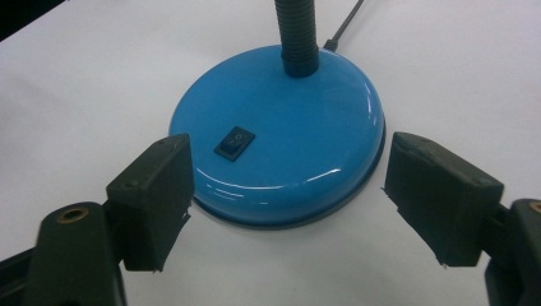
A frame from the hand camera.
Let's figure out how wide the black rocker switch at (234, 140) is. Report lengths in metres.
around 0.020 metres
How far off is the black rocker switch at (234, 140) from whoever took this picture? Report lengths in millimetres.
around 161 millimetres
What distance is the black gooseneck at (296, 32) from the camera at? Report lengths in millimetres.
around 161 millimetres
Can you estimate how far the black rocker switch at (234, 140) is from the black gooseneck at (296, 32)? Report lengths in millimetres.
around 73 millimetres
